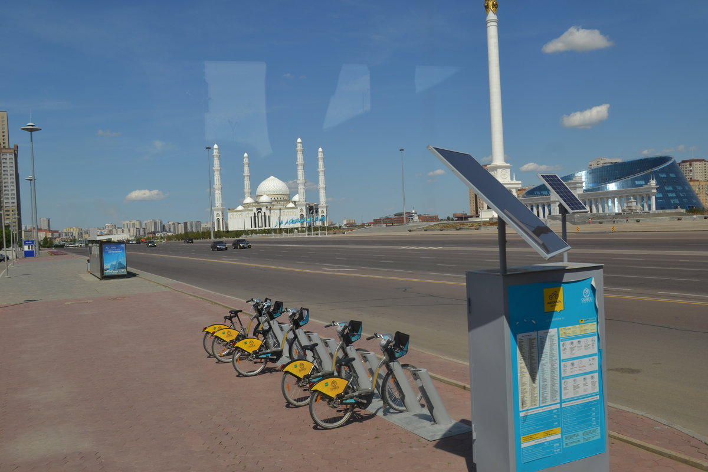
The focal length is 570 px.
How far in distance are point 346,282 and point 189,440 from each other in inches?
586

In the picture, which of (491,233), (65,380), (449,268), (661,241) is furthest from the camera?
(491,233)

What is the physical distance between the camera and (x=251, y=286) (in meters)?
21.1

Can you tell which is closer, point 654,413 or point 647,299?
point 654,413

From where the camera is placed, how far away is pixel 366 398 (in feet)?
19.7

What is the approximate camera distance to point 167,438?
5.64 meters

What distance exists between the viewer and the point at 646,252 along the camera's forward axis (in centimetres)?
2741

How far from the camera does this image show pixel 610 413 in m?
5.87

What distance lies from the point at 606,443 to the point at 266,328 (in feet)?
17.5

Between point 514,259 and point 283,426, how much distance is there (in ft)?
69.3

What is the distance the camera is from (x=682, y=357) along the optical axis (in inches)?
317

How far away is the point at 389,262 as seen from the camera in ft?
95.9

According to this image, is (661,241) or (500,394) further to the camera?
(661,241)

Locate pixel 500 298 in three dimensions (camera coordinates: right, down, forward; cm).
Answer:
(106, 45, 411)

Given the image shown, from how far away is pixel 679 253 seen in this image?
25625 millimetres

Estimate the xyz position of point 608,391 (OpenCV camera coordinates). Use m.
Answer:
(3.11, 1.90, 6.93)

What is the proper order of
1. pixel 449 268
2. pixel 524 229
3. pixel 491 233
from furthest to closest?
pixel 491 233, pixel 449 268, pixel 524 229

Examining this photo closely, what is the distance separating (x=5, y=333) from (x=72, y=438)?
27.4 ft

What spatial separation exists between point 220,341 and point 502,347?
19.7 feet

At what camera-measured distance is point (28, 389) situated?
7.68 m

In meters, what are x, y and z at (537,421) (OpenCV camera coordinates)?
(1.37, 1.39, 4.25)

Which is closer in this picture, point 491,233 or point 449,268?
point 449,268

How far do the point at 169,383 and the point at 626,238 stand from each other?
39.2 m
